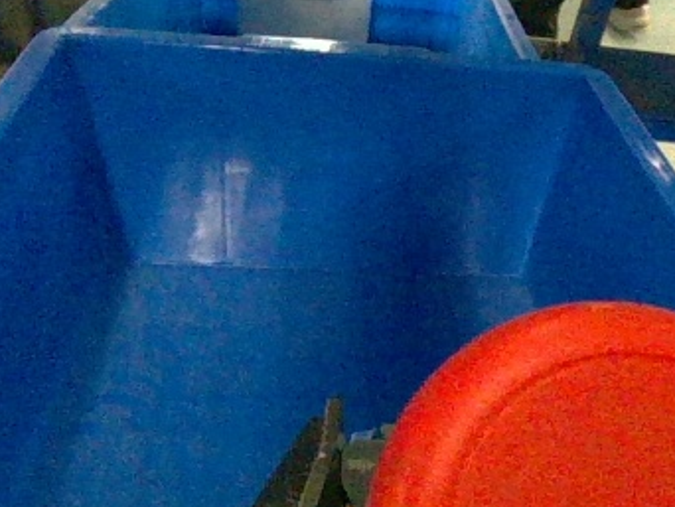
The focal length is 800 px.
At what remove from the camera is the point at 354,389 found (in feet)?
1.659

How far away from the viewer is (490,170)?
554 mm

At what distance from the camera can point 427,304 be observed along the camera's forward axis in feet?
1.877

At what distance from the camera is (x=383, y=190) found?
1.850 ft

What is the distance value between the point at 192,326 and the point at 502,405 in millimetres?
497

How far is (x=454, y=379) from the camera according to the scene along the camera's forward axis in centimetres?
6.5

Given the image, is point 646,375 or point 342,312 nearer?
point 646,375

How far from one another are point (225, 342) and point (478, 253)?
0.196 meters

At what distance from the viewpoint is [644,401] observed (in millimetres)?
61

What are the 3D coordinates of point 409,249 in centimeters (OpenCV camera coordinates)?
(5.4, -0.3, 59.0)

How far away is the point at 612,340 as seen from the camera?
6.3 cm

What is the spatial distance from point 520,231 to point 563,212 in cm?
5.5

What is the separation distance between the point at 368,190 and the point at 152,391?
0.198 m

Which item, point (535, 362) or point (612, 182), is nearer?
point (535, 362)

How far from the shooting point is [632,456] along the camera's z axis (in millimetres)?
59

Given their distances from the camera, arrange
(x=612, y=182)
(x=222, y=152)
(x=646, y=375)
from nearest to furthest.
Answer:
(x=646, y=375) → (x=612, y=182) → (x=222, y=152)

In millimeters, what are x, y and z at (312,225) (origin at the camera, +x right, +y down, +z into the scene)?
(-17, -20, 580)

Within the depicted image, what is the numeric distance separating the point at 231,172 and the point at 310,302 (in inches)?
4.16

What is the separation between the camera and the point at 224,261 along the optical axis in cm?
59.5

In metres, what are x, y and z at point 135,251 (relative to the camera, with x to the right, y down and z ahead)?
(-0.144, -0.001, 0.590)

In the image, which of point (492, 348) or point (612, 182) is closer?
point (492, 348)

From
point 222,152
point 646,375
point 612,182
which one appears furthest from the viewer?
point 222,152
